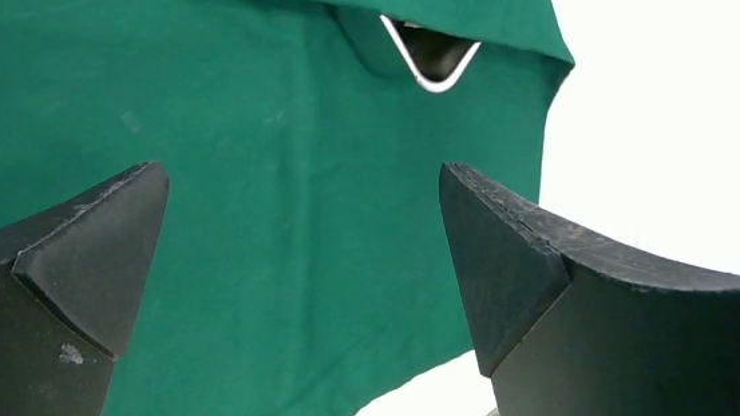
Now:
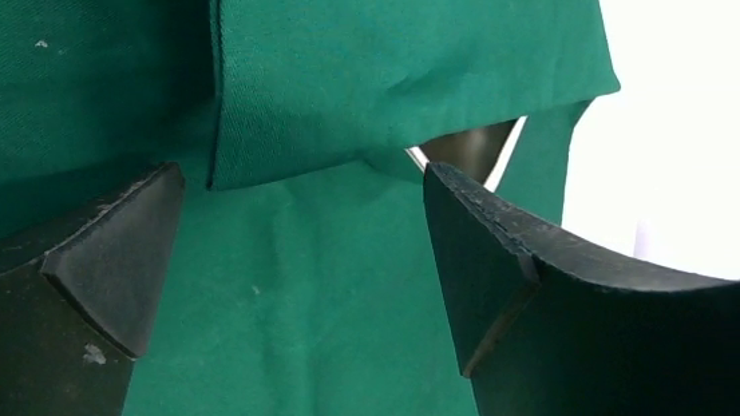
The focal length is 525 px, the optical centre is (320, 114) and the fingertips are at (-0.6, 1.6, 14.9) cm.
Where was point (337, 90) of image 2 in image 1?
out of view
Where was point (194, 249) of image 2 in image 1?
[241, 67]
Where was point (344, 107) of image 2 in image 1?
out of view
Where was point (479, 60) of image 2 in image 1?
out of view
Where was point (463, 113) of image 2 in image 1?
[422, 11]
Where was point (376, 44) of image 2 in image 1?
out of view
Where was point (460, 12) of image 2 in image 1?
out of view
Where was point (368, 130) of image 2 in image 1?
out of view
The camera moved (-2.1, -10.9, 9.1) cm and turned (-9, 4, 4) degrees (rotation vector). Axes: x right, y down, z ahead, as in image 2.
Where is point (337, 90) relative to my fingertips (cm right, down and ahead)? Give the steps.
Same point in image 1: out of view, so can't triangulate
Depth by eye ≈ 14.7 cm
Right of the camera = (x − centre x) × depth ÷ focal length = (337 − 320) × 14.7 ÷ 525 = 0.5 cm
Down from the camera = (y − centre y) × depth ÷ focal length = (90 − 114) × 14.7 ÷ 525 = -0.7 cm
Offset = (right, down, depth) − fingertips = (0.5, -0.7, 14.7) − (-0.6, 1.6, 14.9) = (1.1, -2.3, -0.2) cm
Between the fingers? no
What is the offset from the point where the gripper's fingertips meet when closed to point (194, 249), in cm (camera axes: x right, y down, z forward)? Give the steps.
Same point in image 1: (241, 67)
Lens distortion: small
Without the rotation = (241, 67) rotated by (9, -4, -4) degrees = (194, -12)
Disparity in y = -12 − 249 = -261 px
Pixels from centre = -12 − 114 = -126 px
Depth = (focal length × move down − pixels from centre × move ahead) ÷ disparity = (525 × (-10.9) − (-126) × 9.1) ÷ (-261) = (-5722.5 − (-1146.6)) ÷ (-261) = -4575.9 ÷ (-261) = 17.5 cm
Right of the camera = (x − centre x) × depth ÷ focal length = (194 − 320) × 17.5 ÷ 525 = -4.2 cm
Down from the camera = (y − centre y) × depth ÷ focal length = (249 − 114) × 17.5 ÷ 525 = 4.5 cm
Offset = (right, down, depth) − fingertips = (-4.2, 4.5, 17.5) − (-0.6, 1.6, 14.9) = (-3.6, 2.9, 2.6) cm
Between the fingers? no
